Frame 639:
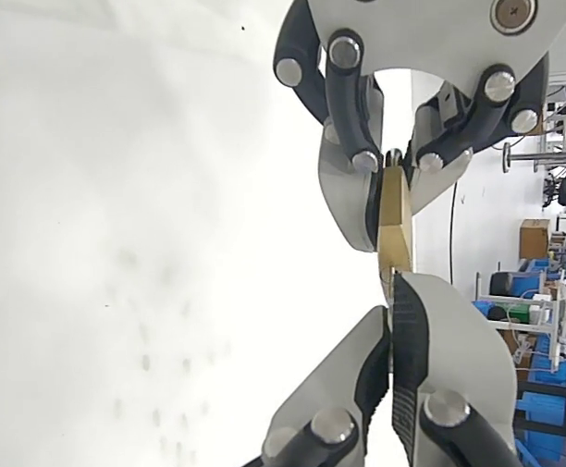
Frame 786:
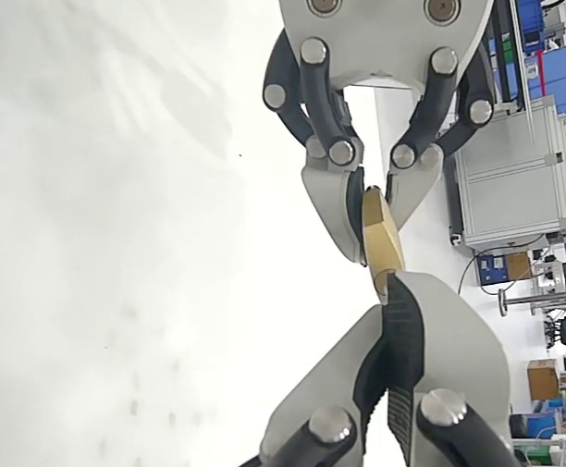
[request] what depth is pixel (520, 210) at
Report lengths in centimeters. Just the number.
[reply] 302
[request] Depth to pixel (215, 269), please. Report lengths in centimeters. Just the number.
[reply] 30
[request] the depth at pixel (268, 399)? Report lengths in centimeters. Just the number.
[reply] 31
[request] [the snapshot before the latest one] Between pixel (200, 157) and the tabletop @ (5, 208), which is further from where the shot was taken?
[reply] pixel (200, 157)
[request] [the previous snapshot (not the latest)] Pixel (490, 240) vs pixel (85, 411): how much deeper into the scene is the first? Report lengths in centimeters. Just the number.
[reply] 381
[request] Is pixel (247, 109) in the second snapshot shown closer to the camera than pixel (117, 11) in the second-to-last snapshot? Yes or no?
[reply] No
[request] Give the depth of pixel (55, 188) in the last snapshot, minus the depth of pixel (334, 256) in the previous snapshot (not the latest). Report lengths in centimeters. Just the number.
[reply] -12
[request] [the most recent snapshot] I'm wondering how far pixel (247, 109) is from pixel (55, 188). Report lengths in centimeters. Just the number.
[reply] 17
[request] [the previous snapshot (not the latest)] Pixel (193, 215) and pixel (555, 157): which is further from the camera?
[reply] pixel (555, 157)
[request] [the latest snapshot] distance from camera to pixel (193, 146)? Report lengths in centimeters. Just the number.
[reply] 31
